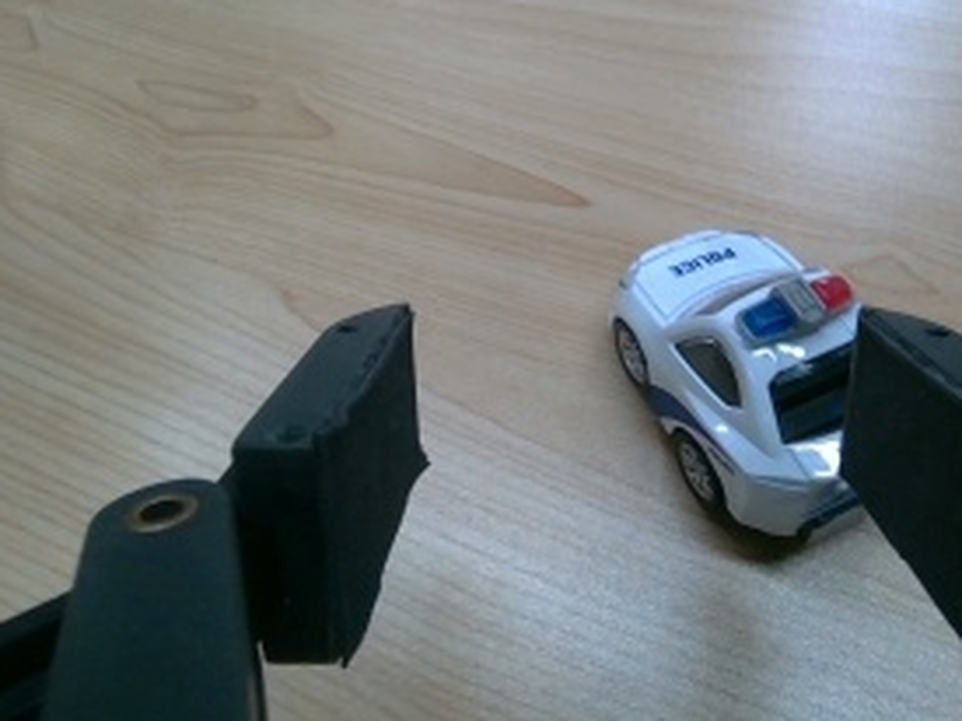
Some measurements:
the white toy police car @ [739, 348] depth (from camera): 12.6 cm
